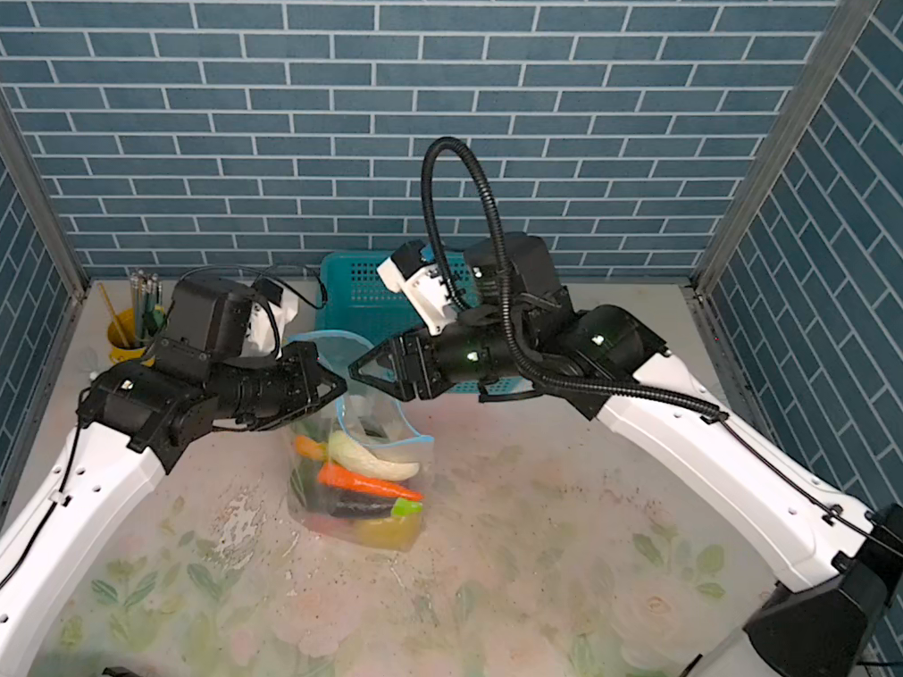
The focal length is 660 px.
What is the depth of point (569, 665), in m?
0.813
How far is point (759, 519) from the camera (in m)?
0.454
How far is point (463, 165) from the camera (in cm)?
50.3
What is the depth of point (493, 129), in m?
1.029
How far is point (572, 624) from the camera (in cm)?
85.2
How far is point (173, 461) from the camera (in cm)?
51.6
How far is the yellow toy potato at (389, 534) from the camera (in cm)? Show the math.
Edge pixels: (356, 538), (422, 529)
Physical span: about 8.9 cm
Apparent span = sqrt((422 - 356)^2 + (538 - 529)^2) = 67 px
Depth = focal length * physical span / apparent span = 660 * 8.9 / 67 = 87.7 cm
